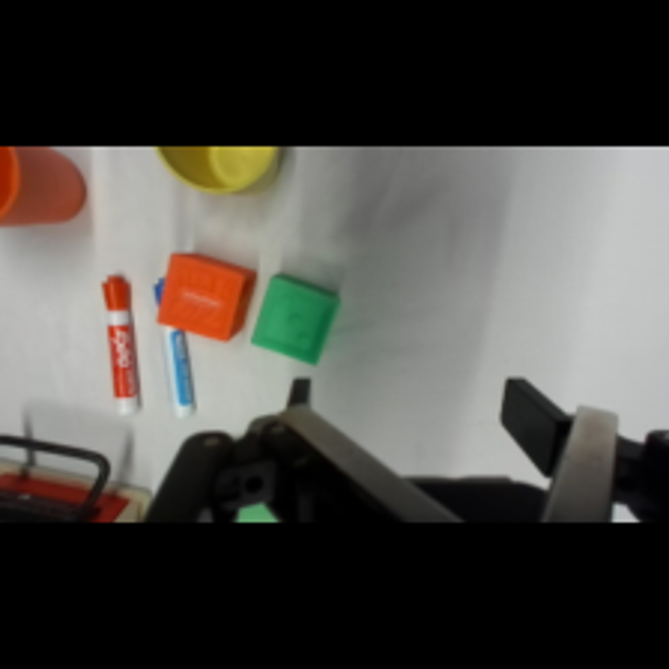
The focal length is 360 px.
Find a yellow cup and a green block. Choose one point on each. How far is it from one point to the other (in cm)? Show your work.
Yellow cup: at (204, 168), depth ≈ 27.9 cm
Green block: at (297, 318), depth ≈ 29.0 cm
Offset across the image ≈ 13.5 cm
Depth offset = 29.0 − 27.9 = 1.1 cm
Straight-line distance = √(offset across the image² + depth offset²) = √(13.5² + 1.1²) = 13.5 cm
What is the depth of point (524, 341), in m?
0.33
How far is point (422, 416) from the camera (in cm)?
34.5
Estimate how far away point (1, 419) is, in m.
0.34
